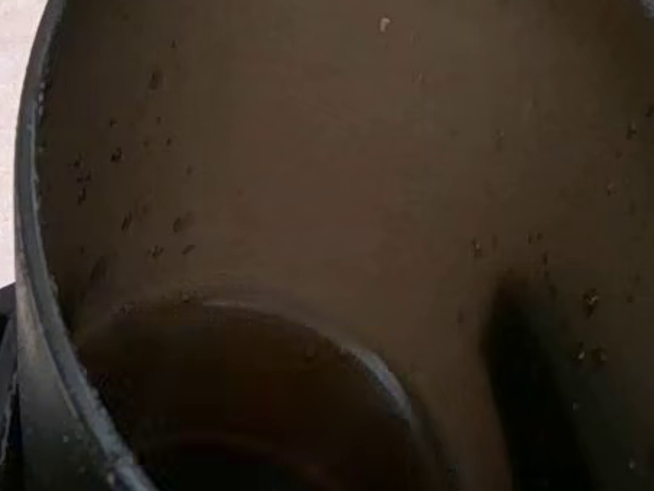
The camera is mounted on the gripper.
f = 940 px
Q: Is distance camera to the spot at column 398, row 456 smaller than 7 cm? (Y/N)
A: N
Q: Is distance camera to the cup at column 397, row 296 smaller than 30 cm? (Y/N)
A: Y
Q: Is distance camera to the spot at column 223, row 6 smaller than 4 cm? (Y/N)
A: N
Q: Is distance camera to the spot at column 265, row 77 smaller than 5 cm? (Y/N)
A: N
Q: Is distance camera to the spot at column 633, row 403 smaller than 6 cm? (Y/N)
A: N
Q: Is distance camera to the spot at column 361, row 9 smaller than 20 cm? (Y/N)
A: Y
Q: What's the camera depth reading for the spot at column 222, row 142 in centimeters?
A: 10.1 cm
